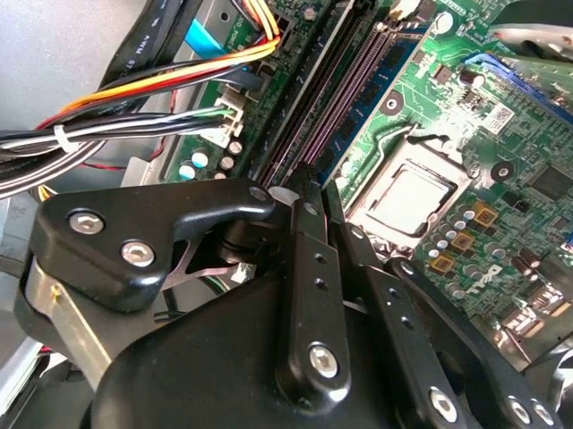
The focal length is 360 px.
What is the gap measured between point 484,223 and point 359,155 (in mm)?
83

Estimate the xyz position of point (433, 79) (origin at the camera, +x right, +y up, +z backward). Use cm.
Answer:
(6.9, 6.1, -16.3)

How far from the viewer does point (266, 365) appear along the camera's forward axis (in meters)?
0.065

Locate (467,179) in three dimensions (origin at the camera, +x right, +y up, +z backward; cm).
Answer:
(9.5, 1.7, -18.4)

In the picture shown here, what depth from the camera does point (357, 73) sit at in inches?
6.11

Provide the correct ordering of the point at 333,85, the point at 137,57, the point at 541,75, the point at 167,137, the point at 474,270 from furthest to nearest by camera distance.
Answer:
1. the point at 474,270
2. the point at 167,137
3. the point at 333,85
4. the point at 541,75
5. the point at 137,57

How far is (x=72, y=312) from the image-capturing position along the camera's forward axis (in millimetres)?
66

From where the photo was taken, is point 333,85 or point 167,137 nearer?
point 333,85

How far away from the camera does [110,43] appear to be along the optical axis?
6.58 inches

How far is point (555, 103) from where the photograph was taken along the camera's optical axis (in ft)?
0.483

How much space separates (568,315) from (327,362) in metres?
0.237

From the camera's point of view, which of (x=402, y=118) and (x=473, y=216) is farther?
(x=473, y=216)

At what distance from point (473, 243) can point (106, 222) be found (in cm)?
20.3

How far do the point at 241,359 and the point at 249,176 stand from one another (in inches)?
4.59

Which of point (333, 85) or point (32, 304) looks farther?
point (333, 85)

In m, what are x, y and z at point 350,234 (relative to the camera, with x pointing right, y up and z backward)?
(0.023, -0.008, -0.124)

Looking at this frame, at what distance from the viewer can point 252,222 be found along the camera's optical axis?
0.109 m

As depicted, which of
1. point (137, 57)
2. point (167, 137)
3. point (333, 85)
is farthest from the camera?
point (167, 137)

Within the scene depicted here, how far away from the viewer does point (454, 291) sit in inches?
8.83

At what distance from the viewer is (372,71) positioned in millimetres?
155

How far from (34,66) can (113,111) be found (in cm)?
9.0

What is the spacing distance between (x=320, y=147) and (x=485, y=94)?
0.082m

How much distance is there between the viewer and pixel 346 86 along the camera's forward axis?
0.158 meters
